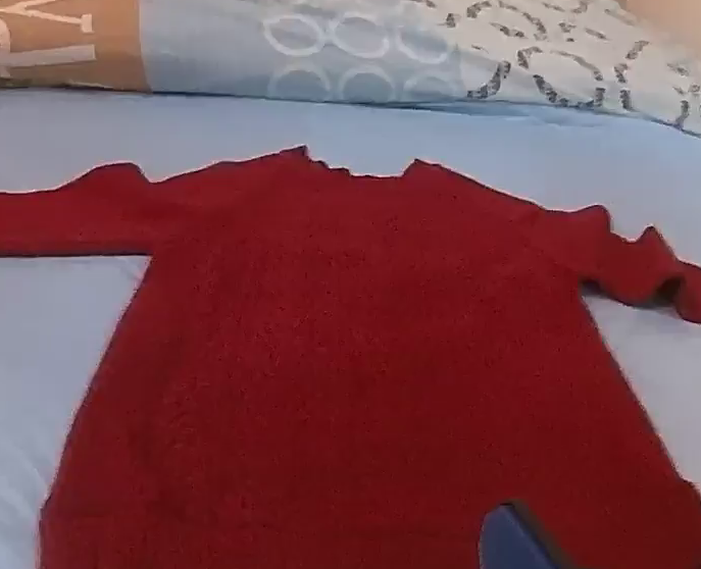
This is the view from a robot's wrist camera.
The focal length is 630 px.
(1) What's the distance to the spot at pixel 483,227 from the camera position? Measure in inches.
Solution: 25.9 in
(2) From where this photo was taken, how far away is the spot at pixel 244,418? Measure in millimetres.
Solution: 396 mm
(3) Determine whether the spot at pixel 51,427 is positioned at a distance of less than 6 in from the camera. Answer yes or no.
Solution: no
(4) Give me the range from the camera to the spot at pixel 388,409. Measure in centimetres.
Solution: 42.4 cm
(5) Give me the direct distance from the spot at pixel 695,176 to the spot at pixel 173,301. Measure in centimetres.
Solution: 86.9 cm
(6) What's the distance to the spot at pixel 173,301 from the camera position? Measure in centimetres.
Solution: 48.4 cm
